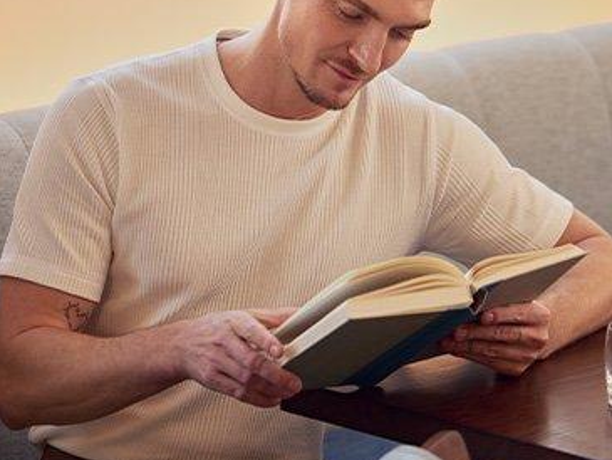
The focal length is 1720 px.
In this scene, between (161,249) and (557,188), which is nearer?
(161,249)

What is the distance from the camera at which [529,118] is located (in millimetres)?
3308

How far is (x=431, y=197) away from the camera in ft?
7.52

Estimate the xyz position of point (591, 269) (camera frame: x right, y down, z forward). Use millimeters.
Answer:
(377, 52, 2271)

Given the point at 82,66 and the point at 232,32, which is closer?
the point at 232,32

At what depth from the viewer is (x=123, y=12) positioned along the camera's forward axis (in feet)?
10.4

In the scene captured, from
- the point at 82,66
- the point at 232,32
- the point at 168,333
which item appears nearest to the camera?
the point at 168,333

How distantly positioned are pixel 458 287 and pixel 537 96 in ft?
5.25

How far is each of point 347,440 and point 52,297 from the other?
893 millimetres

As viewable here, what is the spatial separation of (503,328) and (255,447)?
0.35 m

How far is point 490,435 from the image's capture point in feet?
6.05

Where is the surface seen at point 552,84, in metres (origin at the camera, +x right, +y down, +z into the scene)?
(0.49, -0.29, 3.39)

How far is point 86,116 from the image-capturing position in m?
2.11

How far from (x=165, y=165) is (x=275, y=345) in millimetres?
434

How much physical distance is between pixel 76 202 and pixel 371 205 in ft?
1.30

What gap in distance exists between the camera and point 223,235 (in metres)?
2.14

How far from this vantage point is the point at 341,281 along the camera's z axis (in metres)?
1.77

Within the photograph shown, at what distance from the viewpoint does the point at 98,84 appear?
2142 mm

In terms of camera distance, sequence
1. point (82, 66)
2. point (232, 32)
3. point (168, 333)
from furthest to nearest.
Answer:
point (82, 66) → point (232, 32) → point (168, 333)

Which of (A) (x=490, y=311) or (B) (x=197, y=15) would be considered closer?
(A) (x=490, y=311)

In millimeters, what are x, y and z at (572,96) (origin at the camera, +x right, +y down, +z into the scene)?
(531, -266, 3413)

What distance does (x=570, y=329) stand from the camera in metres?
2.17

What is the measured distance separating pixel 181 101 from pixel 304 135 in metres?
0.16
